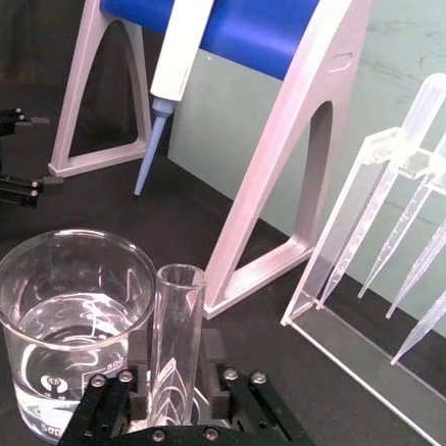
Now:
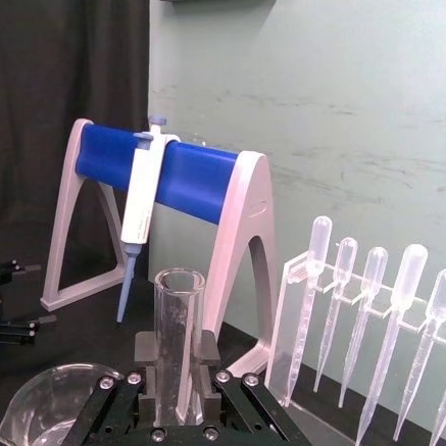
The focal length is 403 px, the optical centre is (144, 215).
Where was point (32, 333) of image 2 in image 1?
[34, 193]
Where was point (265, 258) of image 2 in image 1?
[330, 135]
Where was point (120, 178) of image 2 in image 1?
[158, 16]
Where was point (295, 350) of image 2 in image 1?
[347, 248]
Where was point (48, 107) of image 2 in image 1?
out of view
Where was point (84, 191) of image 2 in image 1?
[105, 54]
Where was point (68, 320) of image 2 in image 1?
[78, 191]
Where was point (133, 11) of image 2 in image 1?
out of view
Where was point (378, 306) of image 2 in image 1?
out of view
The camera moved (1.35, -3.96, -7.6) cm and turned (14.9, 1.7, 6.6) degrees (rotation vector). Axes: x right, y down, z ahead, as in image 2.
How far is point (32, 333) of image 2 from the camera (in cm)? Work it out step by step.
Match in image 1: (34, 193)
Lens distortion: small
Corrected for the turn = (34, 193) rotated by (-14.9, -1.7, -6.6) degrees = (22, 313)
Shift in y = 313 - 333 = -20 px
Pixels from centre = 313 - 215 = 98 px
Depth = (focal length * move down - pixels from centre * move ahead) / shift = (403 * (-3.96) - 98 * (-7.6)) / (-20) = (-1595.88 - (-744.8)) / (-20) = -851.08 / (-20) = 42.6 cm
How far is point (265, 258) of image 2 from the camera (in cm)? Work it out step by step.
Match in image 1: (330, 135)
Lens distortion: small
Corrected for the turn = (330, 135) rotated by (-14.9, -1.7, -6.6) degrees = (307, 222)
Shift in x = 307 - 265 = 42 px
Pixels from centre = 307 - 144 = 163 px
Depth = (focal length * move right - pixels from centre * move ahead) / shift = (403 * 1.35 - 163 * (-7.6)) / 42 = (544.05 - (-1238.8)) / 42 = 1782.85 / 42 = 42.4 cm
